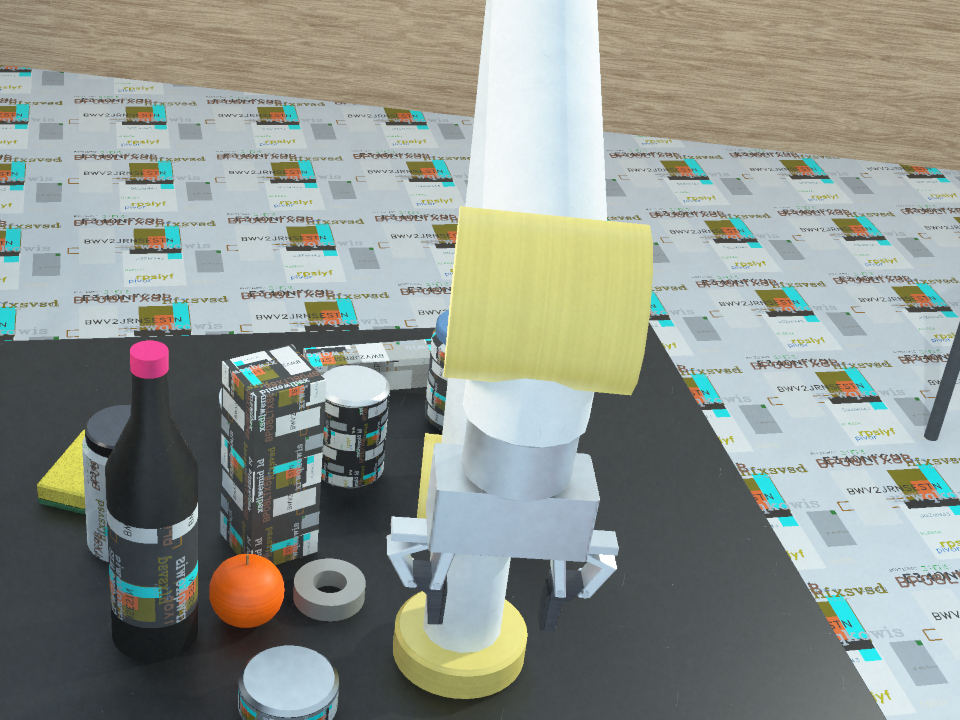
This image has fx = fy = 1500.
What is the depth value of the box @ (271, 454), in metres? 1.4 metres
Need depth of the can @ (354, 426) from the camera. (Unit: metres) 1.5 metres
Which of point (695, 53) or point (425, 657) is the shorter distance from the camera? Point (425, 657)
